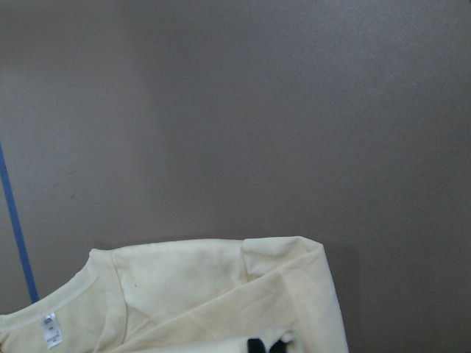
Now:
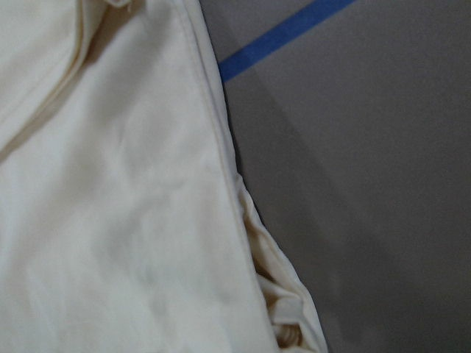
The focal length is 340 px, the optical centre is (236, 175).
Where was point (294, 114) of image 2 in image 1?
out of view
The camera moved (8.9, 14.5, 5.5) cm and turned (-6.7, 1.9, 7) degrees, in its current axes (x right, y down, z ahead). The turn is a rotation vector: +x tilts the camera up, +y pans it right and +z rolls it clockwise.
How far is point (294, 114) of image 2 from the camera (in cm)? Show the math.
Same point in image 1: out of view, so can't triangulate
Depth ≈ 16.3 cm
